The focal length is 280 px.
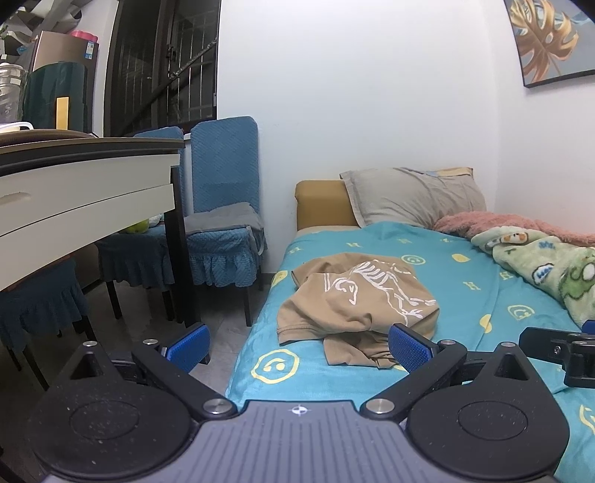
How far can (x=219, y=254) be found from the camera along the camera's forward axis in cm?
105.0

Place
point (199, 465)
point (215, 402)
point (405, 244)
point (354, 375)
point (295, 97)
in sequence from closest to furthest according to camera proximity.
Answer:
point (199, 465)
point (215, 402)
point (354, 375)
point (405, 244)
point (295, 97)

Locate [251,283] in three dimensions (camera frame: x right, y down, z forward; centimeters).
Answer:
(-19.6, 9.5, 109.3)

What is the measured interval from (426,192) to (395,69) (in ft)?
2.213

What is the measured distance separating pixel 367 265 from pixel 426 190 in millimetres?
820

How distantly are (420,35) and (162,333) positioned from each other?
1.967 meters

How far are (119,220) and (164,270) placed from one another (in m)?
0.612

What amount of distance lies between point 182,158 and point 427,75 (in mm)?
1369

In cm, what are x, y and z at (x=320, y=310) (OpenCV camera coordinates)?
(3.1, 7.9, 42.2)

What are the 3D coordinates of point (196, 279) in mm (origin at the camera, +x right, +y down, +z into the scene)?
(-431, 81, 1093)

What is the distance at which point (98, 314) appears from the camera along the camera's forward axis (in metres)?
1.166

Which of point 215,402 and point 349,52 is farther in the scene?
point 349,52

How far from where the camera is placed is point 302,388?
1.102 feet

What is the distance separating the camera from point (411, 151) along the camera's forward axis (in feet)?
4.036

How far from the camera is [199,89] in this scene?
4.222 feet

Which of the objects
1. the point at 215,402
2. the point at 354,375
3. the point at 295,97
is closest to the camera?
the point at 215,402

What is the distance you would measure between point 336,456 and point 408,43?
163.4 centimetres

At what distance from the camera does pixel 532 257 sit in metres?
0.602

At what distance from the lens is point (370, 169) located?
116.8 cm

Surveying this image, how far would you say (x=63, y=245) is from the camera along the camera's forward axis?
0.347 metres

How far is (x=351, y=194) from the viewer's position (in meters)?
1.170

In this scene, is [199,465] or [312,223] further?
[312,223]

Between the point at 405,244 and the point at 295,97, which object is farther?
the point at 295,97
